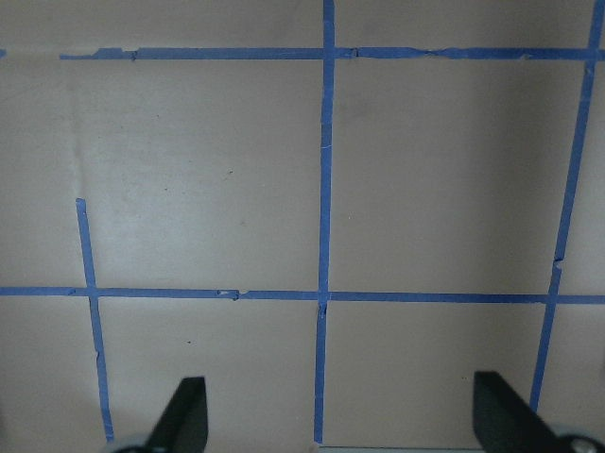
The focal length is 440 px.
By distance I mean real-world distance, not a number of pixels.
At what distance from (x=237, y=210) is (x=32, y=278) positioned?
238 millimetres

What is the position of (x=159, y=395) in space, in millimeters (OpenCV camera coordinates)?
(-168, 196, 508)

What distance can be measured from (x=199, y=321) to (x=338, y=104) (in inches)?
10.70

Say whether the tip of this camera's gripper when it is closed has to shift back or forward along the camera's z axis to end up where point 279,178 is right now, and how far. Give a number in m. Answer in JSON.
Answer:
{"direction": "forward", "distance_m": 0.275}

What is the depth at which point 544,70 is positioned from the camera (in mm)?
400

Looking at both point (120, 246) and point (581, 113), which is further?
point (120, 246)

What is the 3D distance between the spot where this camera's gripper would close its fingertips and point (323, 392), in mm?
365

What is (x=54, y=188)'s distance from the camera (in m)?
0.444

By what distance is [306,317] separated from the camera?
475 millimetres

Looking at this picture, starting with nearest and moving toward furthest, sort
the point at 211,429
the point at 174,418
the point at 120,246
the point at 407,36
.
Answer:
the point at 174,418 → the point at 407,36 → the point at 120,246 → the point at 211,429

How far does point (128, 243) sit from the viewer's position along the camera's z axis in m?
0.458

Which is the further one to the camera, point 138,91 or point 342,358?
point 342,358

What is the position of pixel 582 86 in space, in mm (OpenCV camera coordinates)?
(256, -129, 403)

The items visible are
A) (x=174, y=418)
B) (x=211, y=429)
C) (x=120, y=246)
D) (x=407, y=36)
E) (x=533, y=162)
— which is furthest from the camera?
(x=211, y=429)

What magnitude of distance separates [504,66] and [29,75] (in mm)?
443

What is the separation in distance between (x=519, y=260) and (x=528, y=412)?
1.217 ft

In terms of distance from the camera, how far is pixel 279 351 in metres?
0.488

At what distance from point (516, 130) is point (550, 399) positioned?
0.308m

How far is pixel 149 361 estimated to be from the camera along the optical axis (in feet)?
1.627

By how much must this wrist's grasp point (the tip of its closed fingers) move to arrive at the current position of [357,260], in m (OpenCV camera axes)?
(0.043, -0.023, 0.296)

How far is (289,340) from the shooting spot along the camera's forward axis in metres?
0.484

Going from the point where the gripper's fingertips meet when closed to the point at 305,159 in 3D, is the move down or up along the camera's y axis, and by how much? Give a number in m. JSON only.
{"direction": "up", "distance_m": 0.124}

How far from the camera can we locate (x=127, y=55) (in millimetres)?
408

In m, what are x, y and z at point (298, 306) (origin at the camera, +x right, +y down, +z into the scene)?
(-0.007, 0.086, 0.472)

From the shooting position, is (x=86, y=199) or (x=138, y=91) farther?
(x=86, y=199)

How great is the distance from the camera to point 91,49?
407mm

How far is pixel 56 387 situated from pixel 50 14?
0.401 meters
